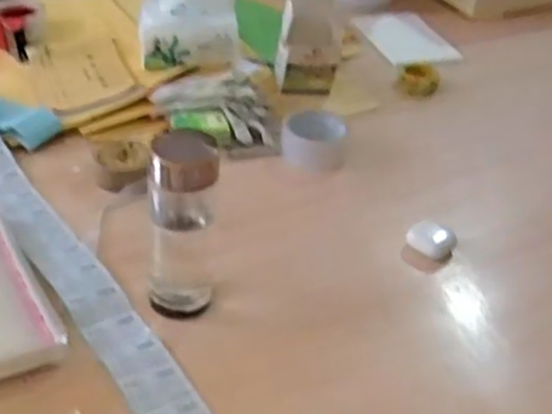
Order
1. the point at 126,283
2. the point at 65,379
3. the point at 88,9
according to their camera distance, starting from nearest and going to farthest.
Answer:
1. the point at 65,379
2. the point at 126,283
3. the point at 88,9

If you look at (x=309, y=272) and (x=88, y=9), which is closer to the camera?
(x=309, y=272)

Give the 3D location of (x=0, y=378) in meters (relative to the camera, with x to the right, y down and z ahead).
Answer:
(-0.244, 0.151, 0.686)

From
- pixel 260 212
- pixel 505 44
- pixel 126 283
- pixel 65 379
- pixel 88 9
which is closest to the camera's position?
pixel 65 379

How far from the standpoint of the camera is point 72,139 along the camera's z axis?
1034mm

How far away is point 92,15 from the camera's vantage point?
4.125 feet

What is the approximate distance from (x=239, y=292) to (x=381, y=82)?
52.5 cm

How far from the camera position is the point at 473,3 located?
1.506m

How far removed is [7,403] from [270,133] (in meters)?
0.528

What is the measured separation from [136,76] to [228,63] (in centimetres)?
13.6

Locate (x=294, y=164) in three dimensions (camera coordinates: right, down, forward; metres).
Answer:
(0.023, -0.055, 1.004)

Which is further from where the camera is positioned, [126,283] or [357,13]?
[357,13]

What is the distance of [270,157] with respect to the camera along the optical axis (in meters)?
1.014

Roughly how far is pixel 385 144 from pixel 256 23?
0.424 m

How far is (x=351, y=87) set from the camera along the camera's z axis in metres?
1.212

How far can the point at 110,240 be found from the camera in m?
0.862

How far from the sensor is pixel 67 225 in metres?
0.879

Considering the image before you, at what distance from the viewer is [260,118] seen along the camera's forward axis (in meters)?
1.079

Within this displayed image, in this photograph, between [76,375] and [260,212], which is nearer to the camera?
[76,375]

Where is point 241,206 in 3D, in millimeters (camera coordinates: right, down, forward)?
(-41, -1, 924)

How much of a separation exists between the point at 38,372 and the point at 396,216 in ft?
1.479

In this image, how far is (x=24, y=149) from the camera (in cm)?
99.3

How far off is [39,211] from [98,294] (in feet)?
0.529
